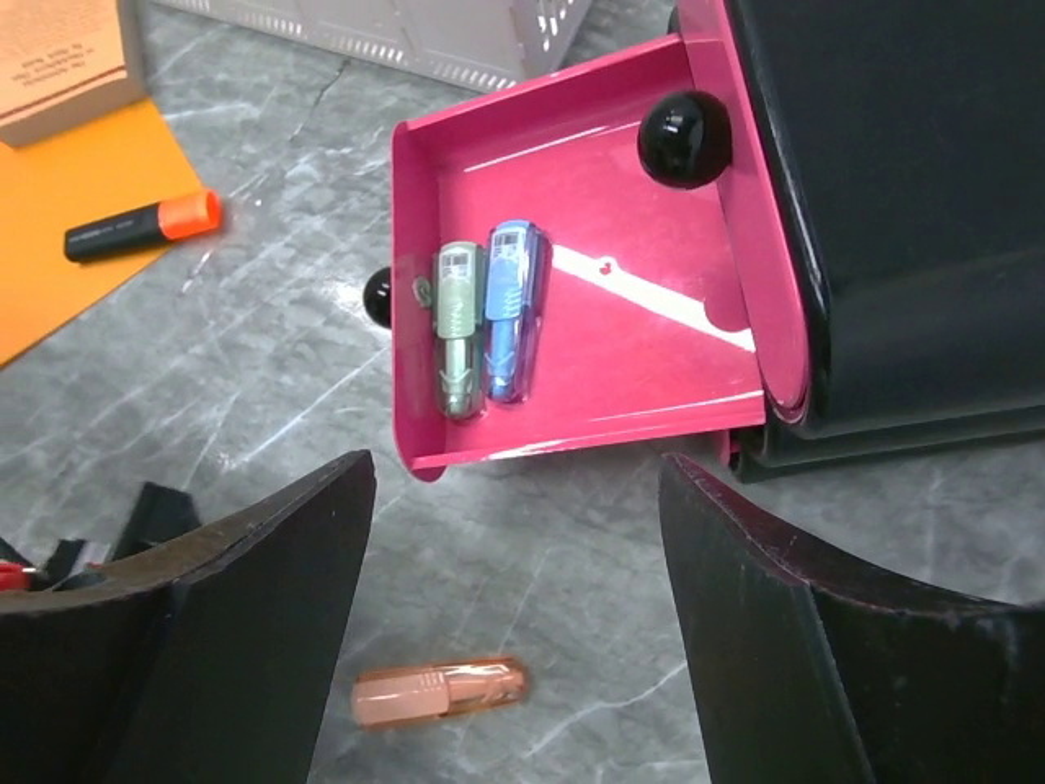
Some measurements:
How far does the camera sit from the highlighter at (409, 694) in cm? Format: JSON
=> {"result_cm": 30.8}
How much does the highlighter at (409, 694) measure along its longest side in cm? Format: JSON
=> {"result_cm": 8.6}
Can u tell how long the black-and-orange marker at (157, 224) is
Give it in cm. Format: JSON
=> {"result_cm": 10.6}
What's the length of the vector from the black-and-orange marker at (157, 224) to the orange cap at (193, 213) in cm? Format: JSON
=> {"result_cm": 2.5}
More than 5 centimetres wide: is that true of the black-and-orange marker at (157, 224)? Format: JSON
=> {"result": false}
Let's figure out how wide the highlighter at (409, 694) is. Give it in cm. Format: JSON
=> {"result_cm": 2.4}
